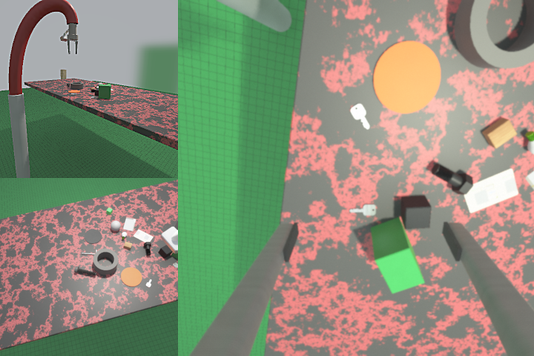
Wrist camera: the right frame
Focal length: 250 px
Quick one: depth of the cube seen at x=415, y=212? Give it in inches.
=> 15.4
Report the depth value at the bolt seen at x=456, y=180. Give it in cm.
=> 38.7
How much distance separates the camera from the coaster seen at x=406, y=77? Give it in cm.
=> 34.5
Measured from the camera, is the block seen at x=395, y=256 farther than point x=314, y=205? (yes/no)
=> no
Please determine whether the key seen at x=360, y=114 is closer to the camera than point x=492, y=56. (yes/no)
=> no
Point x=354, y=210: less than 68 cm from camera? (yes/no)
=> yes
